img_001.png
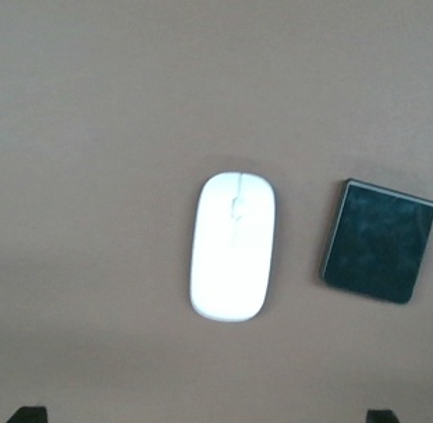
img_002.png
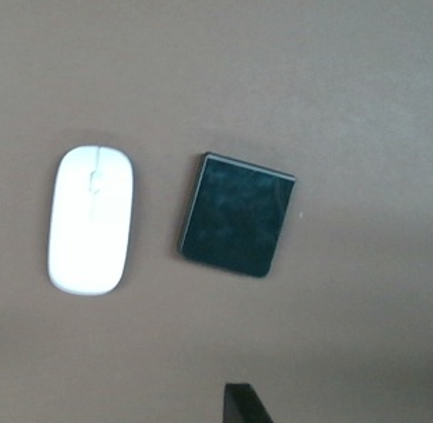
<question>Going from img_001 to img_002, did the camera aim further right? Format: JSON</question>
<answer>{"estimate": "yes"}</answer>
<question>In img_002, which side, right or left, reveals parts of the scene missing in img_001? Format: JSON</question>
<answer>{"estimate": "right"}</answer>
